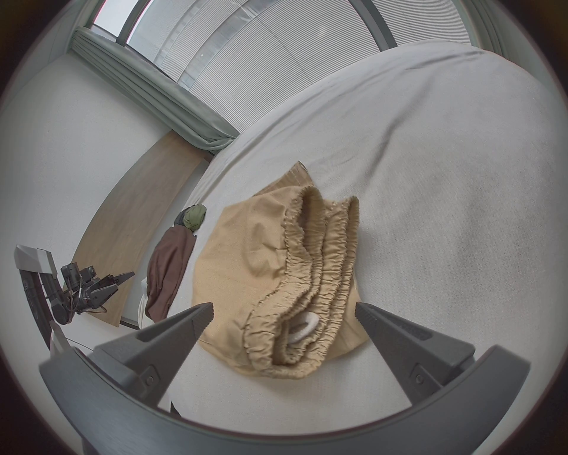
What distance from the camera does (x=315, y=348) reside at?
0.288 feet

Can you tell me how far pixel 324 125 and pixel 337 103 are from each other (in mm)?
107

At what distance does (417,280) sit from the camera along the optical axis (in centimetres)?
8.4

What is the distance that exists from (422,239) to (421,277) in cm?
3.0

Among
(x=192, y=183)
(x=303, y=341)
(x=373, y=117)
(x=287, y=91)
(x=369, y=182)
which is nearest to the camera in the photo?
(x=303, y=341)

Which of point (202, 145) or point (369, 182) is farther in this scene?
point (202, 145)

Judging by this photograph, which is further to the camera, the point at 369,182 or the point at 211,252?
the point at 211,252

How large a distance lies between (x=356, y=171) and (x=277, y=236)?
0.124 meters

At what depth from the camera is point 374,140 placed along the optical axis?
6.82 inches

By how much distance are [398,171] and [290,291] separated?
0.520ft

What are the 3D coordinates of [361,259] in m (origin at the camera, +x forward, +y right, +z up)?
(0.121, 0.067, -0.027)

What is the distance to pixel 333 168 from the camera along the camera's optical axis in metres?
0.200

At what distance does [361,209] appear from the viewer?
144mm

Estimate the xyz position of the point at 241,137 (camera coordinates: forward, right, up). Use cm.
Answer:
(100.6, -30.9, 66.5)

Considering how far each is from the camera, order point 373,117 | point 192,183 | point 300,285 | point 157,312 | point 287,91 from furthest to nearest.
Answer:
point 192,183
point 287,91
point 157,312
point 373,117
point 300,285

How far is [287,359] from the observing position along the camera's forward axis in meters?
0.081

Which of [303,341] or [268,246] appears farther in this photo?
[268,246]

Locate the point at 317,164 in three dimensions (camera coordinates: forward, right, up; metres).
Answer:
(0.228, 0.054, 0.099)

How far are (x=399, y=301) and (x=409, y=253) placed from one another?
3.7 centimetres

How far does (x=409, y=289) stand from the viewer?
85 mm

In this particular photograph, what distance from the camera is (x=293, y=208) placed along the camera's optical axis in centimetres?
12.7

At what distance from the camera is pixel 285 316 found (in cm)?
9.0

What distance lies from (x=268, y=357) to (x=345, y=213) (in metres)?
0.115
